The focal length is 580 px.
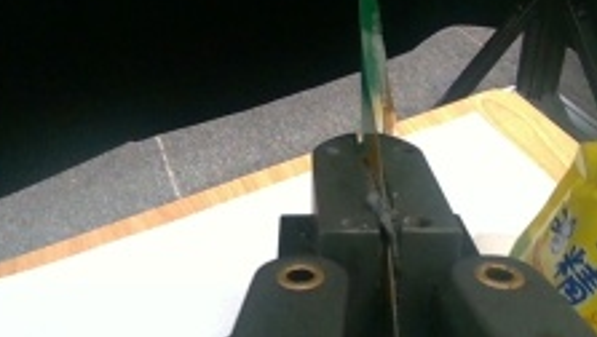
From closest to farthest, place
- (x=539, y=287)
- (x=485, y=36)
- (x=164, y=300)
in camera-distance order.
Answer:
(x=539, y=287), (x=164, y=300), (x=485, y=36)

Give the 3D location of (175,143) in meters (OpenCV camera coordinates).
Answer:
(-0.310, -0.065, 1.479)

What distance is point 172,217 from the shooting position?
1.597 feet

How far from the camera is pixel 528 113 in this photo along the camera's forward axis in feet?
1.792

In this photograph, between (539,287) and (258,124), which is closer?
(539,287)

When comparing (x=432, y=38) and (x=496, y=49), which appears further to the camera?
(x=432, y=38)

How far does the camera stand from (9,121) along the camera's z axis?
1207 millimetres

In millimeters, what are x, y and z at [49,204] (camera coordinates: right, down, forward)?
(-579, 84, 1371)

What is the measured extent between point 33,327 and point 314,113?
1141 mm

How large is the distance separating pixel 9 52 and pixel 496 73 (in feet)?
4.008

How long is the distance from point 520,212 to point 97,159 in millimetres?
1236

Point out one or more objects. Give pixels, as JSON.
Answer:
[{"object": "thin green blade", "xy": [370, 57]}]

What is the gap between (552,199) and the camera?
0.907 feet

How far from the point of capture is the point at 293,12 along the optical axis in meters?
1.288

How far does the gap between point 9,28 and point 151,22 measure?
0.261 m

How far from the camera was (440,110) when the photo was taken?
540 millimetres

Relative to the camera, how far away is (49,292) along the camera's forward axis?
1.429 ft

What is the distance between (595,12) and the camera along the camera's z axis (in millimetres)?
1315
